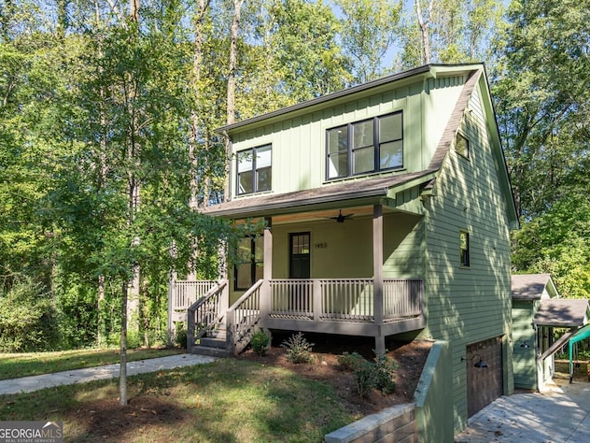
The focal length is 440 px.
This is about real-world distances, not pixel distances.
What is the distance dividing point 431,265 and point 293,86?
21.6 m

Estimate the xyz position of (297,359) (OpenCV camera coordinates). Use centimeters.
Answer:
(5, 297, 945)

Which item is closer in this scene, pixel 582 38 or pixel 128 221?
pixel 128 221

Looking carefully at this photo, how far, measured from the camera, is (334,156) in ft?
41.4

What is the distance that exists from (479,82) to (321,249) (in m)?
6.93

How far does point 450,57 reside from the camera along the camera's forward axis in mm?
27652

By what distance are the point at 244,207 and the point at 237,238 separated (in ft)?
15.8

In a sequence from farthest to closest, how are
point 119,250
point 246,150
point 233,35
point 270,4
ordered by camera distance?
point 270,4 → point 233,35 → point 246,150 → point 119,250

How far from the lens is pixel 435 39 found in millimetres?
30761

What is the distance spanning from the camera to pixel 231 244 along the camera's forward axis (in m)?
6.86

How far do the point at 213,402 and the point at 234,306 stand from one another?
386 cm

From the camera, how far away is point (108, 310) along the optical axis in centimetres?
1883

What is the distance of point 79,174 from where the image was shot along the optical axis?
611 cm

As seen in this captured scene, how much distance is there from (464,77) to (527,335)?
979cm

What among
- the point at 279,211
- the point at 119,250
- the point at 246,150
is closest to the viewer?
the point at 119,250

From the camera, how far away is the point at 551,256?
23144 mm

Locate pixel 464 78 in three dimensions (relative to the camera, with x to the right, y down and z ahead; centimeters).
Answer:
(482, -405, 1247)

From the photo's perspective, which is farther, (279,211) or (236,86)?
(236,86)

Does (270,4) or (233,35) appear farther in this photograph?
(270,4)

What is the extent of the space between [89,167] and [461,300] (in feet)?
32.2

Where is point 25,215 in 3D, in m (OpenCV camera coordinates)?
(-9.51, -0.21, 15.50)

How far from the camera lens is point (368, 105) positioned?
39.3ft

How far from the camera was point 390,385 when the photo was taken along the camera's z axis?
7922 millimetres
